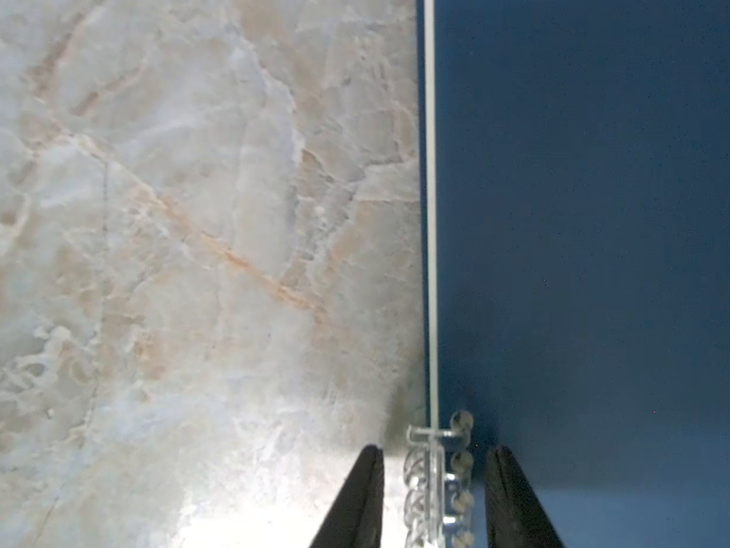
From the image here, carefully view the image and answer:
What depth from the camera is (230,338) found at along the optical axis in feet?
0.357

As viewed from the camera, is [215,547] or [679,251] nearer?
[679,251]

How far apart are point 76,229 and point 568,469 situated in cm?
13.4

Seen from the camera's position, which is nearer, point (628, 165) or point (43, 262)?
point (628, 165)

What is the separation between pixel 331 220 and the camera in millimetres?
101

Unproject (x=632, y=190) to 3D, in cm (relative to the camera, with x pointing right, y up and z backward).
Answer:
(6.2, 1.8, -8.3)

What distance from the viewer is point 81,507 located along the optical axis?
121 mm

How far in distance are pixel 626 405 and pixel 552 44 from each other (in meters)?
0.082

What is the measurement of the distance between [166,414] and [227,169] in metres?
0.061

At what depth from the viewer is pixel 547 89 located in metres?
0.083

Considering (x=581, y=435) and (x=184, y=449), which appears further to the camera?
(x=184, y=449)

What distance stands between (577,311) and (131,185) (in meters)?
0.112

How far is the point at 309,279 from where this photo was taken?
104 mm

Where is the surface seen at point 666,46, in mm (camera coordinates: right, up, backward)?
(67, 47, -77)

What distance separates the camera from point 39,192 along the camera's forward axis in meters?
0.109

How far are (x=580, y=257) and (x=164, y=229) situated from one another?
10.2cm

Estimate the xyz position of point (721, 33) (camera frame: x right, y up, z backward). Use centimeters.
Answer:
(7.9, 5.0, -7.4)

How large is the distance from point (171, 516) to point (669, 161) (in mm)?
150

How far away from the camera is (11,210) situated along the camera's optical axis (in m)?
0.111

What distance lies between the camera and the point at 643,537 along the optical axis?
0.094 metres

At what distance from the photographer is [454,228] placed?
0.301ft
